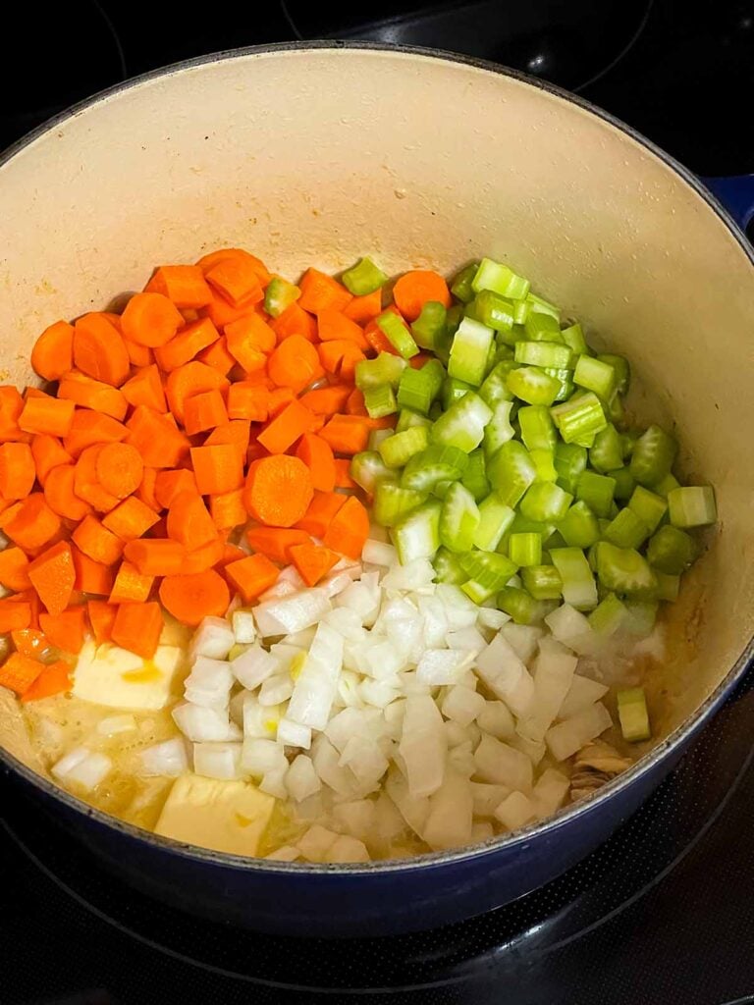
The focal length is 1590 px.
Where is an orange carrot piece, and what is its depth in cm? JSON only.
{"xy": [53, 577], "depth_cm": 49.3}
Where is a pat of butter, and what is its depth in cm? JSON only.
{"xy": [215, 814], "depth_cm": 45.9}
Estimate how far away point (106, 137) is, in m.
0.496
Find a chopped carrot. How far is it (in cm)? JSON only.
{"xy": [278, 491], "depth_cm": 50.9}
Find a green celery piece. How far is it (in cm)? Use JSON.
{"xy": [458, 518], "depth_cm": 50.1}
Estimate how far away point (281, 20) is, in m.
0.590
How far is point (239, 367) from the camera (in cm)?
54.1
